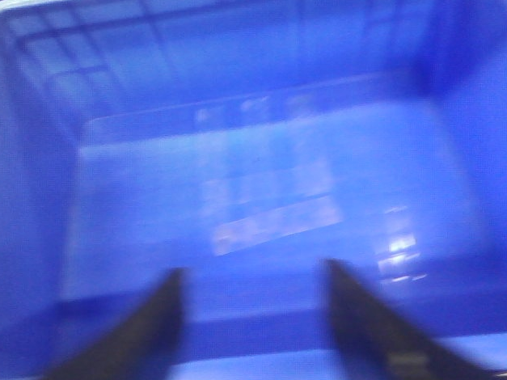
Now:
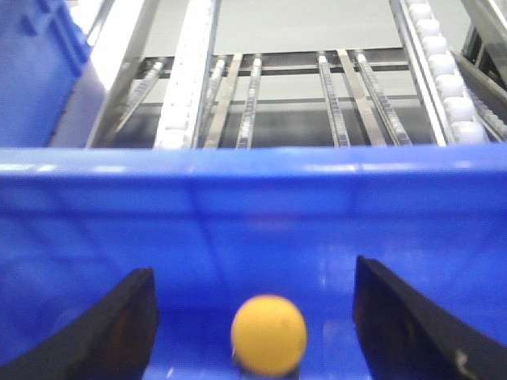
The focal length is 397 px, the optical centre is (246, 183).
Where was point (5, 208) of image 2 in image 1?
[49, 29]
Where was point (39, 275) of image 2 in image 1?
[70, 87]
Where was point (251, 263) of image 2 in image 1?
[188, 57]
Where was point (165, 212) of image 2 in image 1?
[132, 18]
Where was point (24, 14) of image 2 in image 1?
out of view
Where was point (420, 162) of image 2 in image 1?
out of view
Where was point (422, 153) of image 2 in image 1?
out of view
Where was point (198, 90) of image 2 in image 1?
out of view
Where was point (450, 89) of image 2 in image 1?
out of view
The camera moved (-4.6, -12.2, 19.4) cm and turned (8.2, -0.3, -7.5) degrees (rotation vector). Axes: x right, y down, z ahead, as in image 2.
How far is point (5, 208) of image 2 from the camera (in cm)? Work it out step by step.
Same point in image 1: (49, 29)
Lens distortion: small
With the camera's turn undone = (49, 29) rotated by (-8.2, 0.3, 7.5) degrees = (78, 69)
Shift in y = 69 - 208 = -139 px
Pixels from centre = 69 - 183 = -114 px
Depth = (focal length * move down - pixels from centre * move ahead) / shift = (397 * (-12.2) - (-114) * 19.4) / (-139) = (-4843.4 - (-2211.6)) / (-139) = -2631.8 / (-139) = 18.9 cm
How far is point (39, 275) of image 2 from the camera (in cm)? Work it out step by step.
Same point in image 1: (70, 87)
Lens distortion: small
With the camera's turn undone = (70, 87) rotated by (-8.2, 0.3, 7.5) degrees = (87, 124)
Shift in y = 124 - 275 = -151 px
Pixels from centre = 124 - 183 = -59 px
Depth = (focal length * move down - pixels from centre * move ahead) / shift = (397 * (-12.2) - (-59) * 19.4) / (-151) = (-4843.4 - (-1144.6)) / (-151) = -3698.8 / (-151) = 24.5 cm
